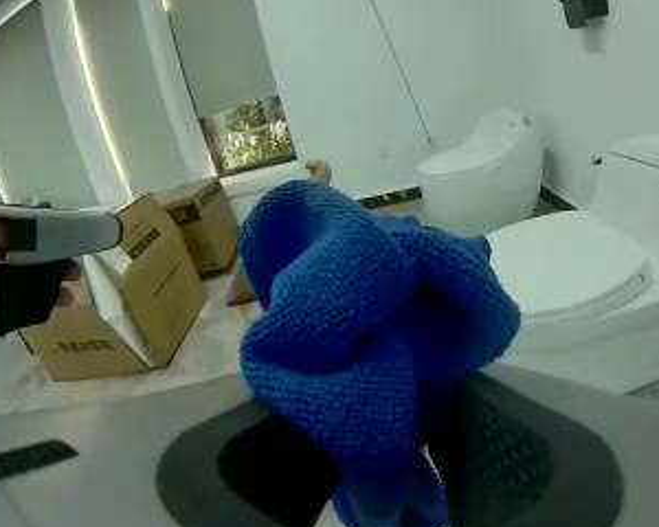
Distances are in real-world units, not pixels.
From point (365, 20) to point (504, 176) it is 1.306 meters.
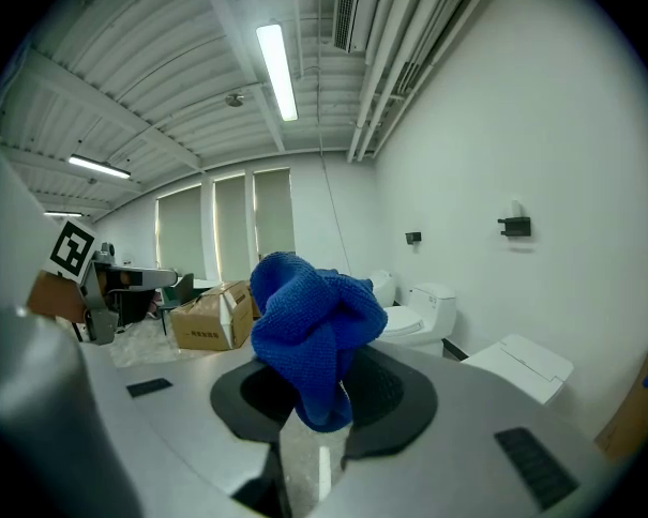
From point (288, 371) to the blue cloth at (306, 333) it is 0.020 meters.
